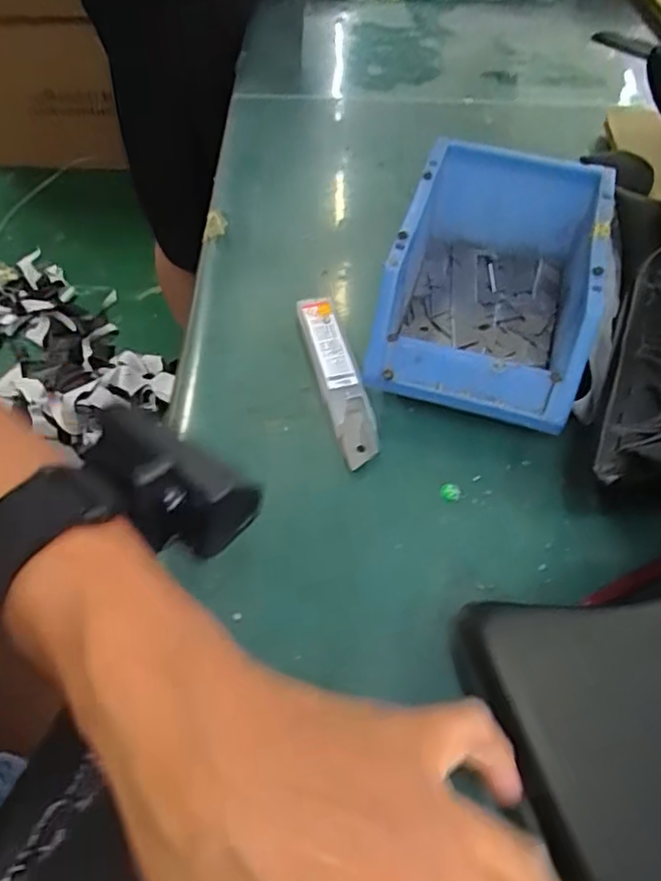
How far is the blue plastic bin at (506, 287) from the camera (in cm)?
39.8
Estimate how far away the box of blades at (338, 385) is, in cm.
39.3
